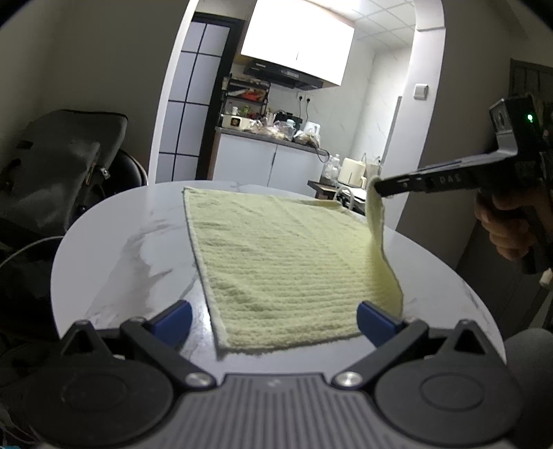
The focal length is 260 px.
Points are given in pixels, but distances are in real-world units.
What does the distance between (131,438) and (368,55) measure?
3.332 metres

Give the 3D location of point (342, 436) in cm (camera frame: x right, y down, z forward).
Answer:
(1.3, 3.8, 3.9)

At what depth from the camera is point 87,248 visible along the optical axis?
18.4 cm

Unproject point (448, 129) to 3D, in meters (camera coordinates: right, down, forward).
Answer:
(0.905, -0.598, 1.004)

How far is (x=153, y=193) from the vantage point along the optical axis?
0.351 metres

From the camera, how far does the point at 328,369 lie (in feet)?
0.464

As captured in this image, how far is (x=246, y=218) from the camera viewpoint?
337 millimetres

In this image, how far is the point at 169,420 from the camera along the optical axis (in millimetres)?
42

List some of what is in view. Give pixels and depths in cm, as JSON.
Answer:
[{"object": "round white counter", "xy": [114, 242], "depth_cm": 20.6}, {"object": "pale green ribbed towel", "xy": [283, 263], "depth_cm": 25.1}]

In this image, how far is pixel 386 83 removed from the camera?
7.022ft

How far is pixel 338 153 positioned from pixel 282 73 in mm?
1162

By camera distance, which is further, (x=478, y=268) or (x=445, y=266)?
(x=478, y=268)

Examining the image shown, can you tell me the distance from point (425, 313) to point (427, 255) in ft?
0.757

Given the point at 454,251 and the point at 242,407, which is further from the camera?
the point at 454,251

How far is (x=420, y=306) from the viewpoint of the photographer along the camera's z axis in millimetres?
233

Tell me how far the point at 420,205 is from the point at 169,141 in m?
2.203

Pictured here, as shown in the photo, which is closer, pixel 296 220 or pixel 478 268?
pixel 296 220

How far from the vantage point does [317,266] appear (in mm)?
259
